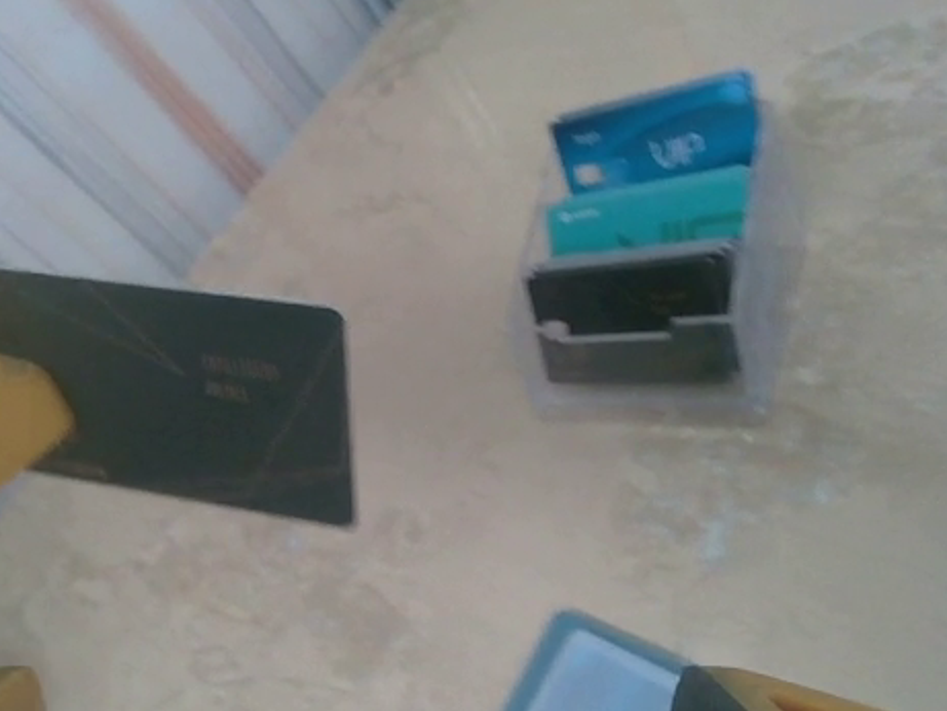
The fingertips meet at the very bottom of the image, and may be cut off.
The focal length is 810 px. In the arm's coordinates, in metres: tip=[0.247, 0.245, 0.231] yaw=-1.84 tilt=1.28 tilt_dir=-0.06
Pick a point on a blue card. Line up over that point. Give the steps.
Blue card: pixel (658, 132)
Where the gripper would land: below the picture
Offset right in the picture ≈ 0.059 m
Offset up in the picture ≈ 0.293 m
Picture right, in the arm's axes = (cos(yaw), sin(yaw)) = (cos(-1.84), sin(-1.84)) = (-0.266, -0.964)
Picture up, in the arm's axes = (-sin(yaw), cos(yaw)) = (0.964, -0.266)
Move = offset right · picture right + offset up · picture up = 0.059 · (-0.266, -0.964) + 0.293 · (0.964, -0.266) = (0.267, -0.135) m
New position = tip + move = (0.247, 0.245) + (0.267, -0.135) = (0.514, 0.110) m
Length of the move = √(0.267² + (-0.135)²) = 0.299 m
Lined up before moving (within 0.02 m)? 0.299 ≥ 0.02, so no
